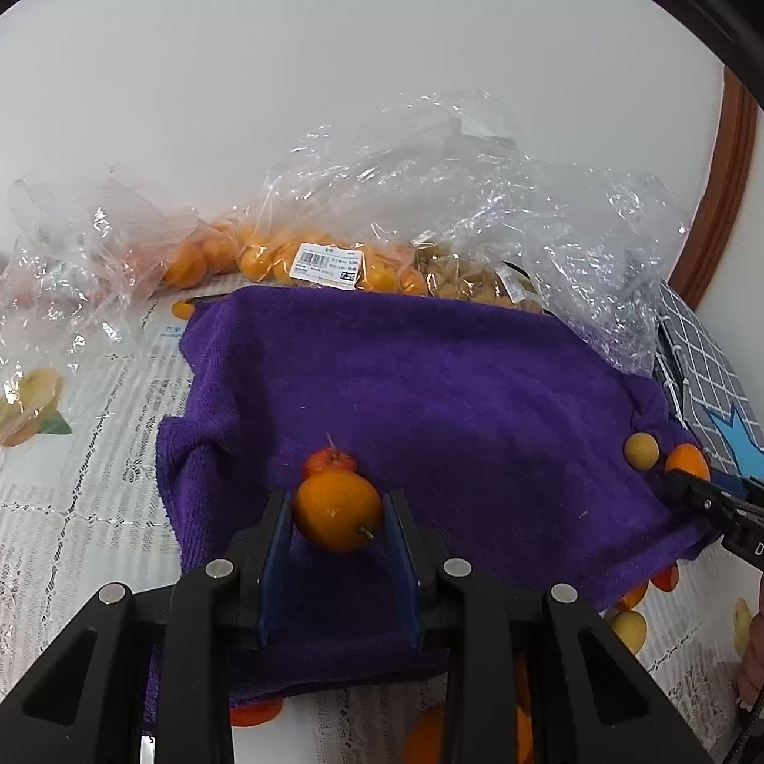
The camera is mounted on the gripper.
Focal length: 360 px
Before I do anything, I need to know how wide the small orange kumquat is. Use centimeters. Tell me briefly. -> 2.9cm or so.
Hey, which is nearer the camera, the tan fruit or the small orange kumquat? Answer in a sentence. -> It looks like the small orange kumquat is nearer.
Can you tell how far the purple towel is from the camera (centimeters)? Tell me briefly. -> About 22.4cm.
